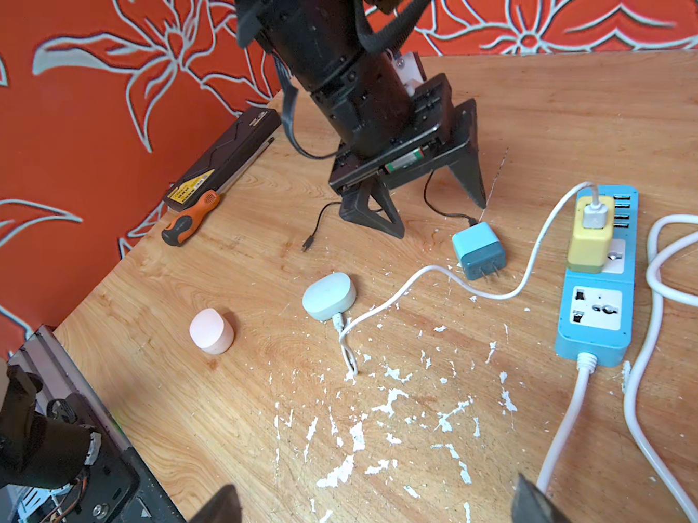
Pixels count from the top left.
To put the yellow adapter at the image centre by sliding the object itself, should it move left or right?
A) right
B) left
B
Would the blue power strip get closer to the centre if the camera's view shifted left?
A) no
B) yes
A
